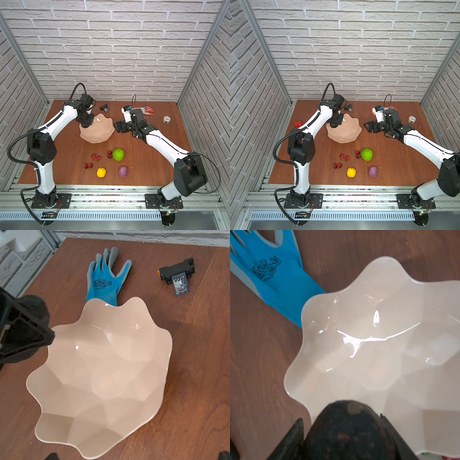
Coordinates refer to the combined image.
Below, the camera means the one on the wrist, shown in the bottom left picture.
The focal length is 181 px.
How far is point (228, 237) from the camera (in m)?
0.376
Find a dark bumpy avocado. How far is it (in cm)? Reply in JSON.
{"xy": [37, 310], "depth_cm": 21.3}
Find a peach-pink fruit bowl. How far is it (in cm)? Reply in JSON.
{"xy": [103, 375], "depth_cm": 34.6}
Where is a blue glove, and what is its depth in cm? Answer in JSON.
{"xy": [106, 278], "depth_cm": 45.3}
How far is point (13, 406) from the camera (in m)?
0.398
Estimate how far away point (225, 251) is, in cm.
38.0
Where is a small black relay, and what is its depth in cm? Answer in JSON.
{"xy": [178, 275], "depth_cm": 36.6}
